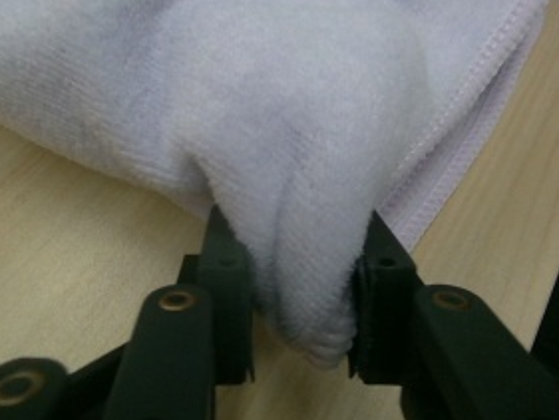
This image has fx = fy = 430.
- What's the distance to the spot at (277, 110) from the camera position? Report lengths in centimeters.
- 9.8cm or so.
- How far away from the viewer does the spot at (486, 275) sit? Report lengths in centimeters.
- Roughly 13.2cm from the viewpoint.
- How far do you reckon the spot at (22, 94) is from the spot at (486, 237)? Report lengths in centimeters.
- Approximately 13.5cm.
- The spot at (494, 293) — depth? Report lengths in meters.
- I'd say 0.130m.
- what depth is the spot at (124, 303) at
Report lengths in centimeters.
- I'd estimate 11.6cm.
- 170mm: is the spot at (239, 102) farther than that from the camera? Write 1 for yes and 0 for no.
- 0
